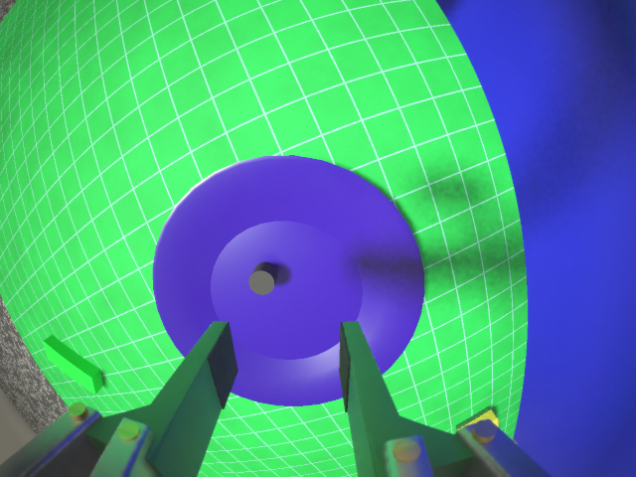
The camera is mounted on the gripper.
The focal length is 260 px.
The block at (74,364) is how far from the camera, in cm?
Looking through the camera, the block at (74,364) is about 21.0cm away.

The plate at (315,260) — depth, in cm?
Seen from the camera, the plate at (315,260) lies at a depth of 20.2cm.

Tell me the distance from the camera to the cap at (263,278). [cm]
By my estimate, the cap at (263,278) is 18.2cm from the camera.

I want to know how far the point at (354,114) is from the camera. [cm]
The picture puts the point at (354,114) at a depth of 18.3cm.

